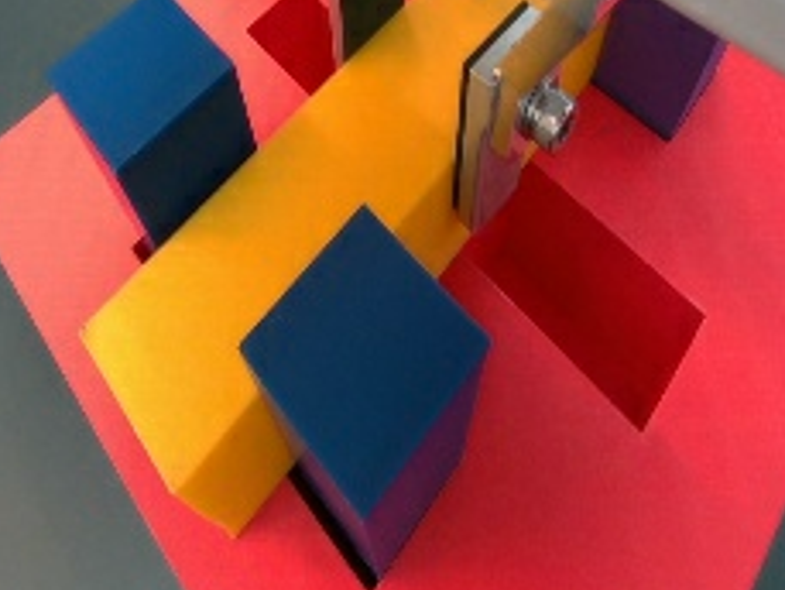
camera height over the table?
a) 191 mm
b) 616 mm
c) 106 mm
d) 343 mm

a)

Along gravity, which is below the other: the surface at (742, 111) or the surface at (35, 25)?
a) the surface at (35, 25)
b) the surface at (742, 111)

a)

